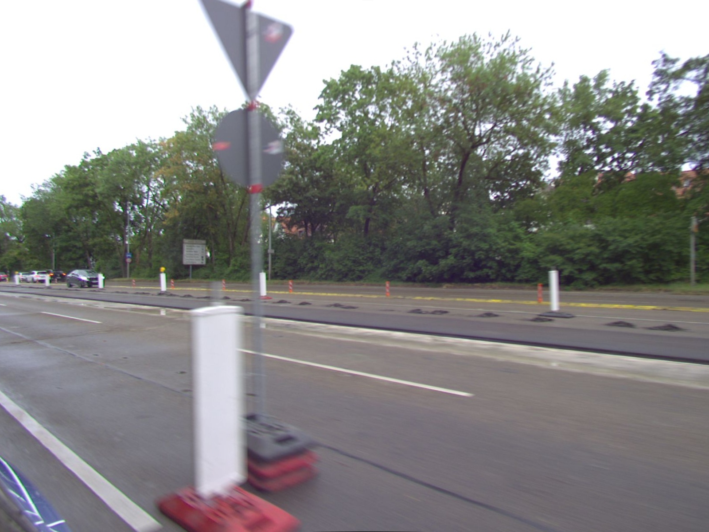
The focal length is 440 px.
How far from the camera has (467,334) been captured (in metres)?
9.59

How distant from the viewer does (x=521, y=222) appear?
1037 inches

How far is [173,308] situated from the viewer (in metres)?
18.5

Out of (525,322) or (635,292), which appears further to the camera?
(635,292)

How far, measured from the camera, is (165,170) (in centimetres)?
4609

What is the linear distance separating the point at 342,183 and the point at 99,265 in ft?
150

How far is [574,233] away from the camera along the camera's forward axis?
72.9ft

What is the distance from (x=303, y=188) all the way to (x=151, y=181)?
21.0 metres

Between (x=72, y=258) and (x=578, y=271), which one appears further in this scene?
(x=72, y=258)

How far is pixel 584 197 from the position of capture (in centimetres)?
2472

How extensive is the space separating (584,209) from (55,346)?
25.3 meters

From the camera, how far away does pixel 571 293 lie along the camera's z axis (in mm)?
20392

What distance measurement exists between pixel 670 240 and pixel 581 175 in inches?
399

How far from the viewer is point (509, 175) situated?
3096 cm

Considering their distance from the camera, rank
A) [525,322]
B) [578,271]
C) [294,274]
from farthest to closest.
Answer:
[294,274] → [578,271] → [525,322]

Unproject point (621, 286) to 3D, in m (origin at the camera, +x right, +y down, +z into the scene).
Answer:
(12.82, 0.94, 20.70)

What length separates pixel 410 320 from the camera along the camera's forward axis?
11.8 metres

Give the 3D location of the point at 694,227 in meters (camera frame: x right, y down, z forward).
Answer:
(16.26, -1.77, 20.52)

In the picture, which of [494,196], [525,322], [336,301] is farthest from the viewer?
[494,196]

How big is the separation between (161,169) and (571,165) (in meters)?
39.3

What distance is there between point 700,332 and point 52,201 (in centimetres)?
8384

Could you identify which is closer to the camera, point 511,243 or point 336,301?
point 336,301

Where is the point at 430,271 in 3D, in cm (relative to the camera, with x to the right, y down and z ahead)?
(465, 35, 2690)
